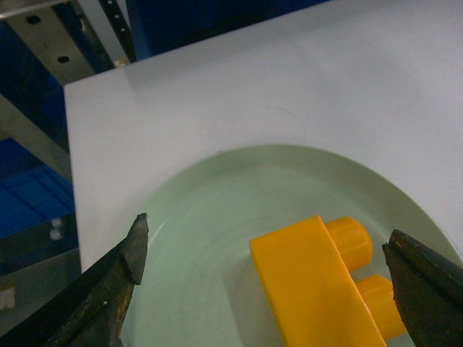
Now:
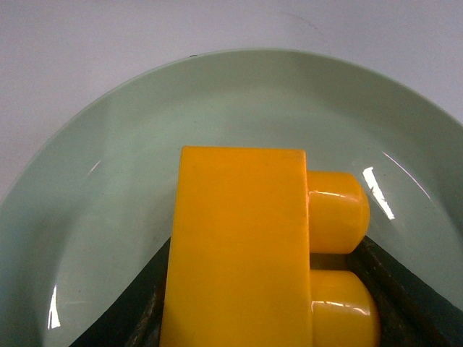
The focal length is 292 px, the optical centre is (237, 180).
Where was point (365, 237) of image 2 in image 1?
on the gripper
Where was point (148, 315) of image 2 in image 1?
on the gripper
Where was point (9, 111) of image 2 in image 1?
[85, 190]
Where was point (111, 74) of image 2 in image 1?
[149, 158]
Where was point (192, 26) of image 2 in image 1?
[201, 119]
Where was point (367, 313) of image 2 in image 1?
moved
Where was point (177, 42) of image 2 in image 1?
[192, 131]
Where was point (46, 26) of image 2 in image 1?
[104, 129]
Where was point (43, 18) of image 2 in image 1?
[102, 124]
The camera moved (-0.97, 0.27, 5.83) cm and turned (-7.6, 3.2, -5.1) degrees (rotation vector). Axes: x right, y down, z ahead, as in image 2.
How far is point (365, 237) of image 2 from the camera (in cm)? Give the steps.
In image 1: it moves with the camera, so can't triangulate
Estimated depth: about 8.6 cm
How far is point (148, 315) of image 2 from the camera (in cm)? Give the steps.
In image 1: it moves with the camera, so can't triangulate
Estimated depth: about 6.4 cm
